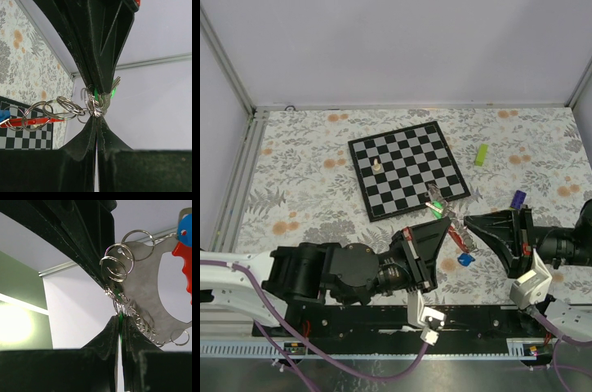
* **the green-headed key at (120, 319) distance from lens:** 13 centimetres
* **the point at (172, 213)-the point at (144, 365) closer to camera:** The point at (144, 365)
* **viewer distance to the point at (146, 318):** 15 centimetres
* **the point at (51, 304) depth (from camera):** 104 centimetres
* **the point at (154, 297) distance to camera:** 15 centimetres
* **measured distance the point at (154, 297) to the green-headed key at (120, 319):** 4 centimetres
